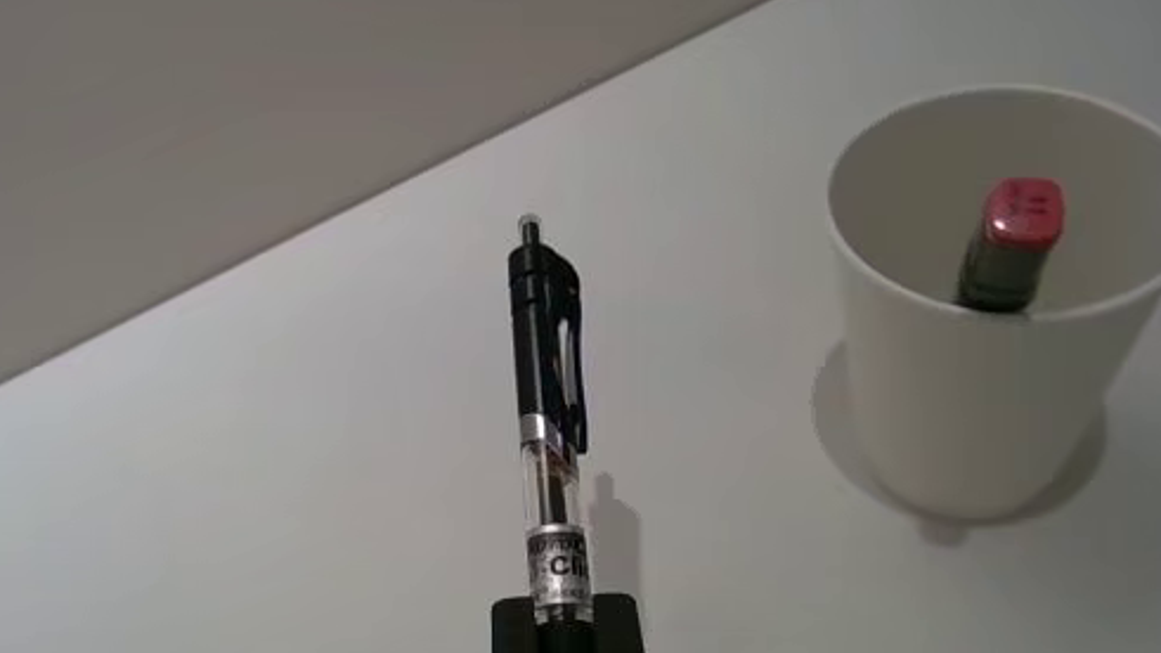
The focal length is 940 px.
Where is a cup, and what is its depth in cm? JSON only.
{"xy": [973, 405], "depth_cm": 23.7}
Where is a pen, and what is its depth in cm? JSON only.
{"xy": [1020, 228], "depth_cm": 17.3}
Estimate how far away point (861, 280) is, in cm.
22.3
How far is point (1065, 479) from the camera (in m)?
0.30
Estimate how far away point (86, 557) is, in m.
0.35
